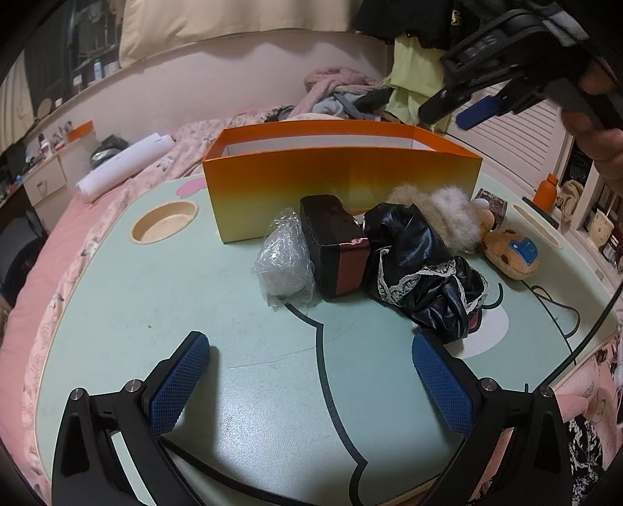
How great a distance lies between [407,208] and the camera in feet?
0.41

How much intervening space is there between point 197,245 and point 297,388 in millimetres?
139

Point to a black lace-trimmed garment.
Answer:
(424, 272)

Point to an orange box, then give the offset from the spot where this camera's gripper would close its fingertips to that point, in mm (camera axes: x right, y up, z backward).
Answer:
(343, 182), offset (22, 89, -32)

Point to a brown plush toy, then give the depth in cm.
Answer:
(513, 253), 13.7 cm

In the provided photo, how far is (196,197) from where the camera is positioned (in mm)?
246

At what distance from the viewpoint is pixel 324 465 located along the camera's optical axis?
0.240 feet

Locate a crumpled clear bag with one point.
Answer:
(284, 260)

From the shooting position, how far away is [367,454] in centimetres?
7.6

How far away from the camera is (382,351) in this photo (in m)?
0.12

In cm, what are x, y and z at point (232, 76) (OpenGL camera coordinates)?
(-44.5, 102.7, -99.4)

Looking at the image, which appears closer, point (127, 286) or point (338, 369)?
point (338, 369)

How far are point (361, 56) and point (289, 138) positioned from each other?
4.675 ft

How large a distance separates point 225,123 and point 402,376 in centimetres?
129.5

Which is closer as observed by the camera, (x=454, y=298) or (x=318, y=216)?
(x=454, y=298)

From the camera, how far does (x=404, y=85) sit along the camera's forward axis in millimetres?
839

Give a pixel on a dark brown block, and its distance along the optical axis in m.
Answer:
[334,249], 0.116 m

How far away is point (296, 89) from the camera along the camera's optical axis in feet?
3.77

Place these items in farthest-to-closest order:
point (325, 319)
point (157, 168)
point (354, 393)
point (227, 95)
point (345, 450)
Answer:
point (227, 95) > point (157, 168) > point (325, 319) > point (354, 393) > point (345, 450)

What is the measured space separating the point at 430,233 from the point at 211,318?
130 millimetres

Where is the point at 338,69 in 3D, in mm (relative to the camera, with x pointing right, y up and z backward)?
(155, 1103, -1058)

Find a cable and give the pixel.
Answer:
[584,343]

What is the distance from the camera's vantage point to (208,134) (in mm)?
861
